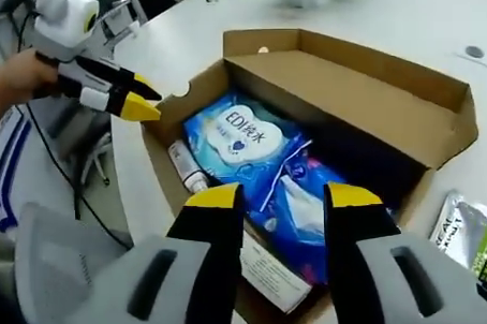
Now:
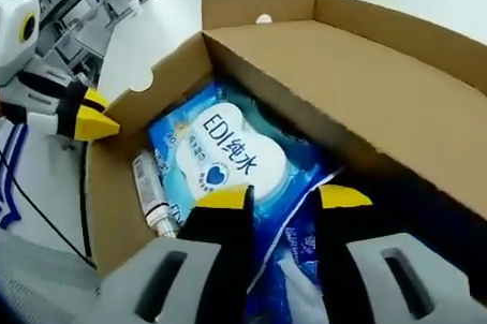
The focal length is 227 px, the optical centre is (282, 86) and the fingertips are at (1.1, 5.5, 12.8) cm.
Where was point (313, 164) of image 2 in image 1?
[298, 133]
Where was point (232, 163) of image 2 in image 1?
[249, 138]
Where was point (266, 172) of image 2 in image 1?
[270, 141]
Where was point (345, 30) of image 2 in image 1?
[321, 57]
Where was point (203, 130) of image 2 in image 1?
[226, 122]
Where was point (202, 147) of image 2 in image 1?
[226, 131]
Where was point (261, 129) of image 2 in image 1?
[265, 118]
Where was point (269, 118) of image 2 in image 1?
[271, 111]
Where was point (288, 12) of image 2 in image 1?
[279, 44]
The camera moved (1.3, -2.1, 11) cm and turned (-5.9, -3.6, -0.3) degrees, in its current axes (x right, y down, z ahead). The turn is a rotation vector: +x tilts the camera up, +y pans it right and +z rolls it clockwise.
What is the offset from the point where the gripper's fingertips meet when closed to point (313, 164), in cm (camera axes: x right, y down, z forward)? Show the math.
Same point in image 1: (298, 133)
Lens distortion: small
With the camera's turn undone = (298, 133) rotated by (5.9, 3.6, 0.3) degrees = (312, 109)
Disparity in y = 109 - 164 = -55 px
Pixels from centre = 109 - 86 = 23 px
Depth = (focal length * move down - pixels from centre * move ahead) / disparity = (227 * (-2.1) - 23 * 11) / (-55) = (-476.7 - 253) / (-55) = -729.7 / (-55) = 13.3 cm
Right of the camera ≈ 2.0 cm
Down from the camera ≈ 4.8 cm
Offset = (right, down, depth) - fingertips = (2.0, 4.8, 13.3) - (1.1, 5.5, 12.8) = (0.9, -0.7, 0.5) cm
Is that point where the fingertips would close? maybe
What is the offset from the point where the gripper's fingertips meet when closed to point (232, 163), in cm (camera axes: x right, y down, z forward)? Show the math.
Same point in image 1: (249, 138)
Lens distortion: small
With the camera's turn undone = (249, 138) rotated by (5.9, 3.6, 0.3) degrees = (264, 113)
Disparity in y = 113 - 163 = -50 px
Pixels from centre = 113 - 86 = 27 px
Depth = (focal length * move down - pixels from centre * move ahead) / disparity = (227 * (-2.1) - 27 * 11) / (-50) = (-476.7 - 297) / (-50) = -773.7 / (-50) = 15.5 cm
Right of the camera ≈ -3.6 cm
Down from the camera ≈ 5.6 cm
Offset = (right, down, depth) - fingertips = (-3.6, 5.6, 15.5) - (1.1, 5.5, 12.8) = (-4.7, 0.1, 2.7) cm
Is that point where the fingertips would close? no
